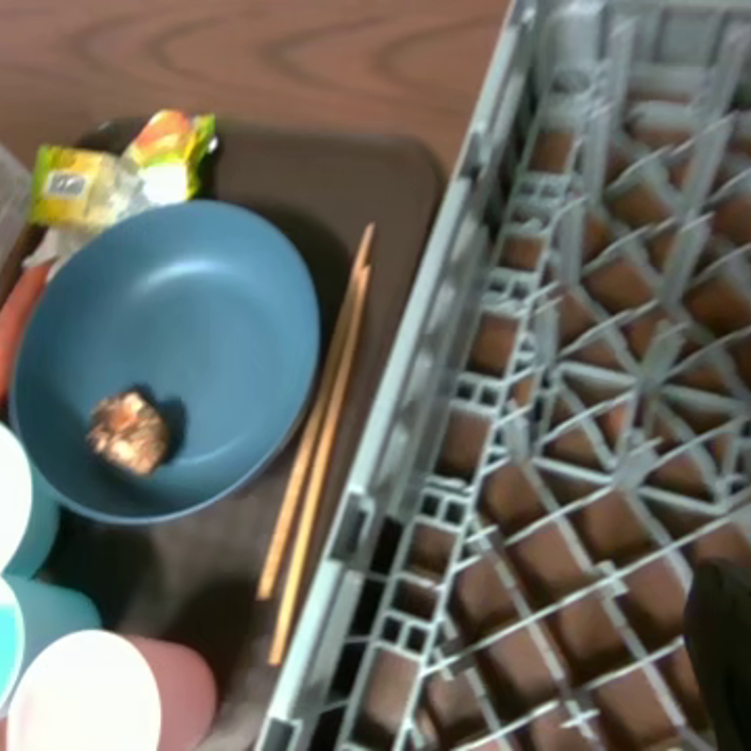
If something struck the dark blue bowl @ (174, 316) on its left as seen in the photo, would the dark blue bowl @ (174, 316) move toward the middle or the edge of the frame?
The middle

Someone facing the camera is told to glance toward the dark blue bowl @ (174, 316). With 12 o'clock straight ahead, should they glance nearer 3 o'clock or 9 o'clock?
3 o'clock

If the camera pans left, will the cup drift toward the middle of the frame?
Yes

